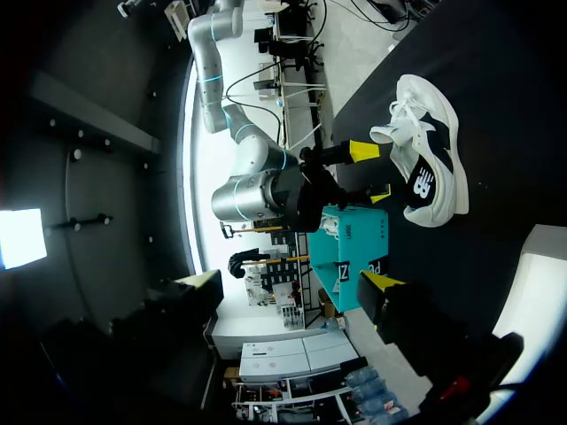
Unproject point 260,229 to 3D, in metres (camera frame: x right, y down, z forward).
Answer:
(-0.385, 0.308, 2.642)

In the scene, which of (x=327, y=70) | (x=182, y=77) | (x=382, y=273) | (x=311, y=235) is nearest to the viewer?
(x=382, y=273)

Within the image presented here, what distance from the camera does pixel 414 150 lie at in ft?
0.74

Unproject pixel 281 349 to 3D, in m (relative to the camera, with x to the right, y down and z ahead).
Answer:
(-0.113, 2.412, 2.520)

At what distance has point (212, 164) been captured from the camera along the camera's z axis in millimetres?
3151

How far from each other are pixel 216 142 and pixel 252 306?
333.2 centimetres

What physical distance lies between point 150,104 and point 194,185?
2005mm

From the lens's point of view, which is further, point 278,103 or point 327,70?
point 278,103

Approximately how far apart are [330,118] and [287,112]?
2.220 ft

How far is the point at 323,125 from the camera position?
2.99 meters

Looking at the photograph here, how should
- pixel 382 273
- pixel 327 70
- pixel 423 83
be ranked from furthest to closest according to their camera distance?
1. pixel 327 70
2. pixel 382 273
3. pixel 423 83

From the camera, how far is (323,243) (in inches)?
33.62

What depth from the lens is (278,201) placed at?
326 millimetres

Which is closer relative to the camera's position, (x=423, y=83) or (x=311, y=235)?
(x=423, y=83)

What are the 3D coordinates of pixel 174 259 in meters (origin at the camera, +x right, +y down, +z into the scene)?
(-2.148, 0.984, 2.987)

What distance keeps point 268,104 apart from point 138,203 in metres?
3.02

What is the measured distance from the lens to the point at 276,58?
2610 mm

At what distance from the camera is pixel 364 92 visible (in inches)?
18.63

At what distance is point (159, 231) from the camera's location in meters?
2.90

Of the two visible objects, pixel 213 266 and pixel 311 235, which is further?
pixel 213 266

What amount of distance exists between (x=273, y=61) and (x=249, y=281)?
448.5 cm

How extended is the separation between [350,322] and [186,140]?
165.67 inches

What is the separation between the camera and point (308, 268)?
324.9 centimetres
